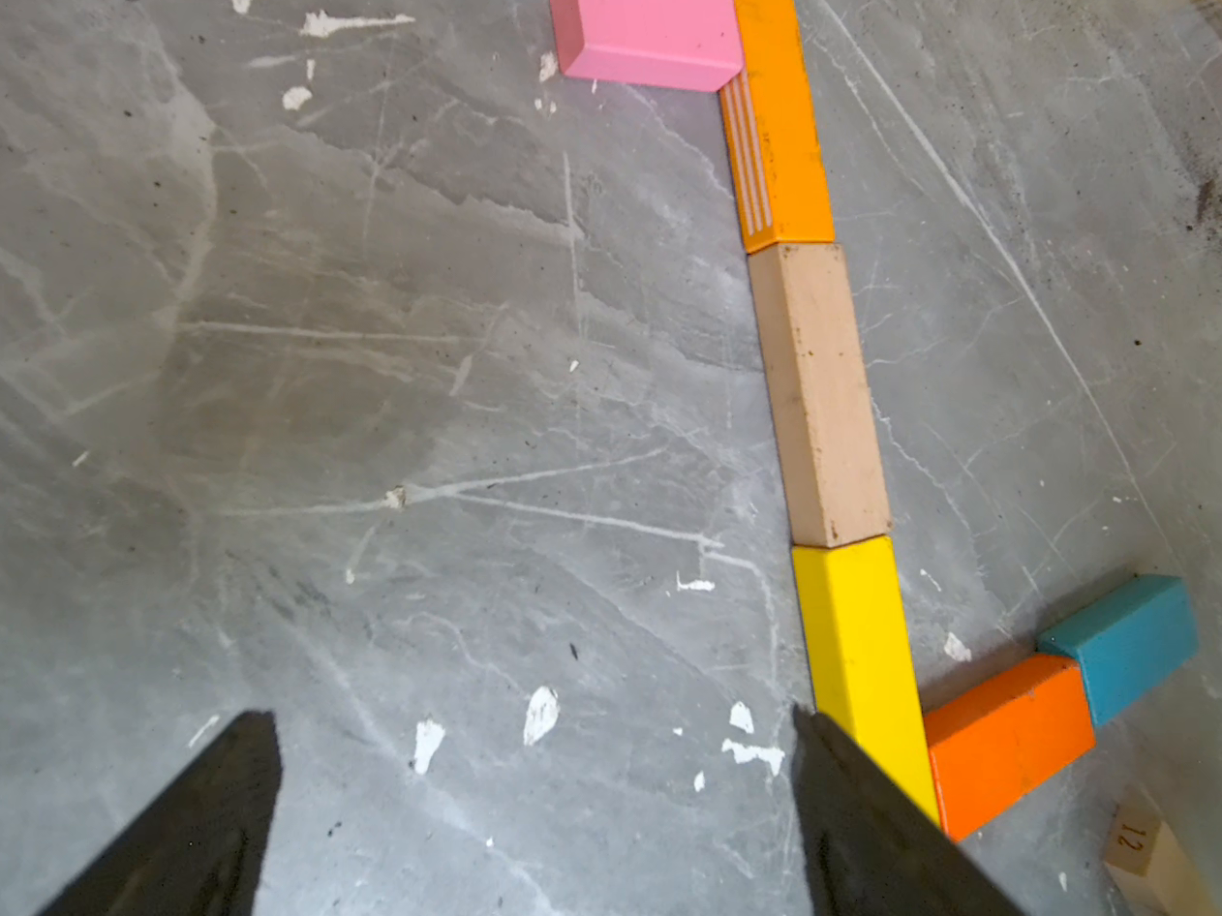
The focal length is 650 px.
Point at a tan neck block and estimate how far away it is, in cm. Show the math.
Position in the image: (826, 392)
Endpoints: (771, 401), (867, 385)
Size in pixels = sqrt((867 - 771)^2 + (401 - 385)^2) = 97 px
Real size: about 3.2 cm
Distance = focal length * real size / size in pixels = 650 * 3.2 / 97 = 21.4 cm
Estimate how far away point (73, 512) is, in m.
0.13
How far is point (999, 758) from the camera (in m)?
0.21
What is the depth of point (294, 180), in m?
0.16
